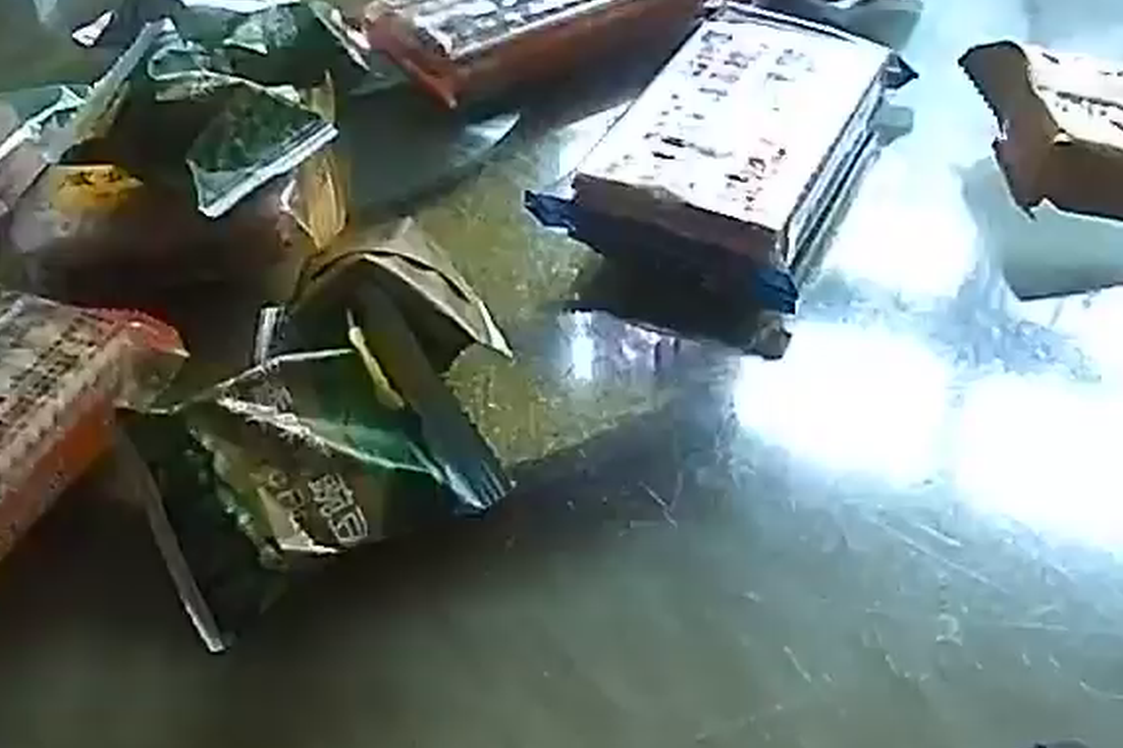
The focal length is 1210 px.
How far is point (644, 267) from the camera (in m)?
0.304
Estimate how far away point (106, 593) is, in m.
0.269
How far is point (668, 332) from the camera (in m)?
0.287
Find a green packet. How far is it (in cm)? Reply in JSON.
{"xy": [299, 462], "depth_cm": 22.6}
